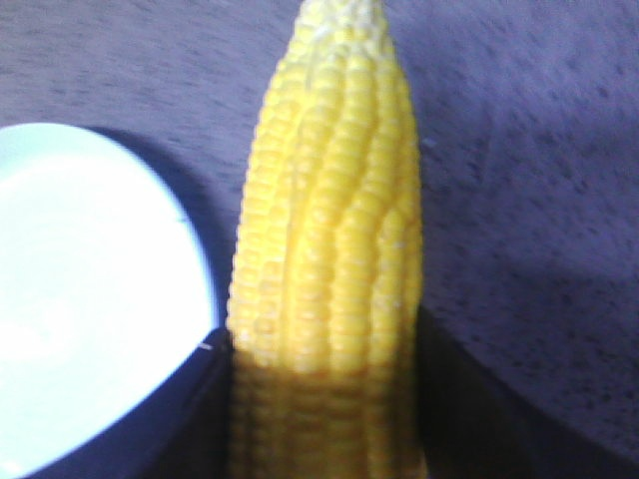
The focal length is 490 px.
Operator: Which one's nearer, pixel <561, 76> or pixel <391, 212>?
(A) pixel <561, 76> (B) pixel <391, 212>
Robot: B
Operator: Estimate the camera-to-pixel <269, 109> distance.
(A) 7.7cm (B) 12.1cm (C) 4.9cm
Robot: B
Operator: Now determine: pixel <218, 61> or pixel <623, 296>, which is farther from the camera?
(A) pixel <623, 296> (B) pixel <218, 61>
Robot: B
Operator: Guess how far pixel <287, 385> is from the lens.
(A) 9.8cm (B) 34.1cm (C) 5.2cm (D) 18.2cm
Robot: A
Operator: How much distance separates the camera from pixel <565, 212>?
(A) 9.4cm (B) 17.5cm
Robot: B
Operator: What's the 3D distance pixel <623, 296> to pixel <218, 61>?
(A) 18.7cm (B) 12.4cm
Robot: A
